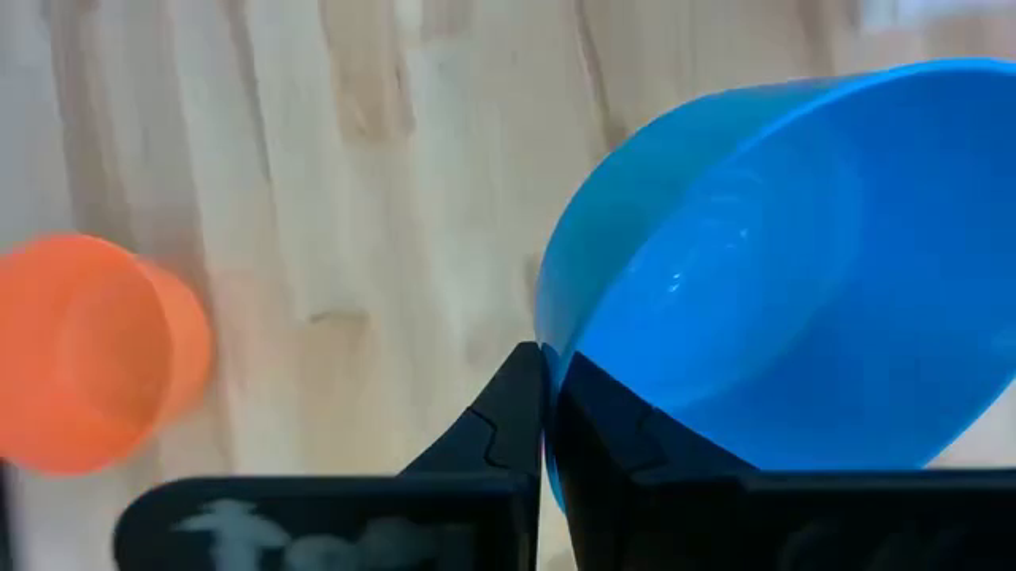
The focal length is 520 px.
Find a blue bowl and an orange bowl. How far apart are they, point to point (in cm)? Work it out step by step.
Blue bowl: pixel (778, 272), depth ≈ 14.5 cm
Orange bowl: pixel (103, 322), depth ≈ 29.2 cm
Offset across the image ≈ 30.6 cm
Depth offset = 29.2 - 14.5 = 14.7 cm
Distance = sqrt(offset across the image^2 + depth offset^2) = sqrt(30.6^2 + 14.7^2) = 33.9 cm
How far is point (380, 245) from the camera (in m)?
0.282
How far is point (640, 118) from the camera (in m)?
0.270
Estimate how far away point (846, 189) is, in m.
0.133
